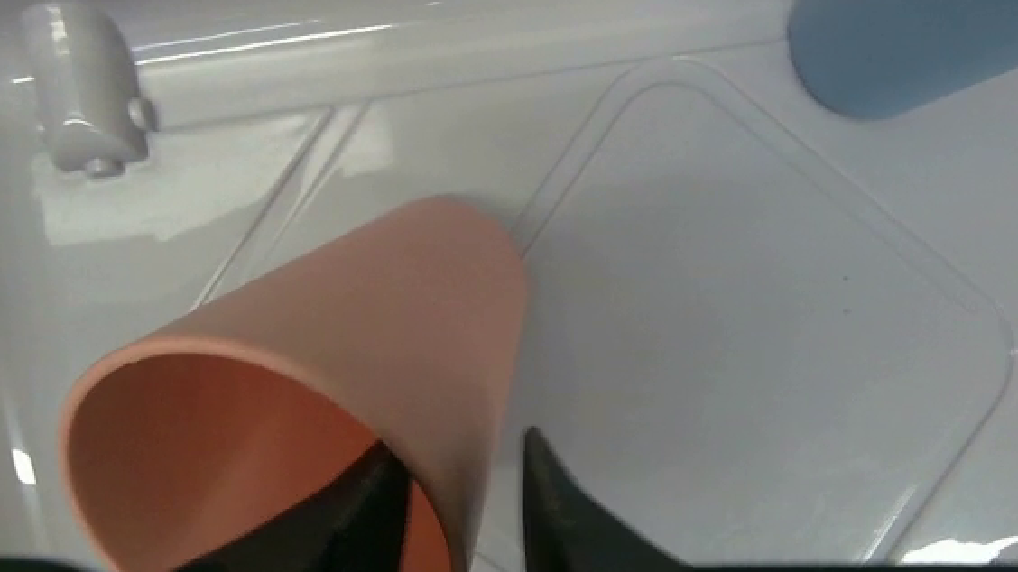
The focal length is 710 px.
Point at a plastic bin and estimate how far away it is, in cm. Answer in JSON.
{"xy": [726, 332], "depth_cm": 27.1}
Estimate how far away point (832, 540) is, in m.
0.28
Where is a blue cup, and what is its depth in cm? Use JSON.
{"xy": [925, 8], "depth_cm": 19.2}
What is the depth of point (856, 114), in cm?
26.1
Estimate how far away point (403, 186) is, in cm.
25.9
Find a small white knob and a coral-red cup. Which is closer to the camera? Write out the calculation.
Small white knob: pixel (85, 71), depth ≈ 23.5 cm
Coral-red cup: pixel (365, 369), depth ≈ 11.9 cm
Compare the depths: 11.9 < 23.5
Closer to the camera: coral-red cup
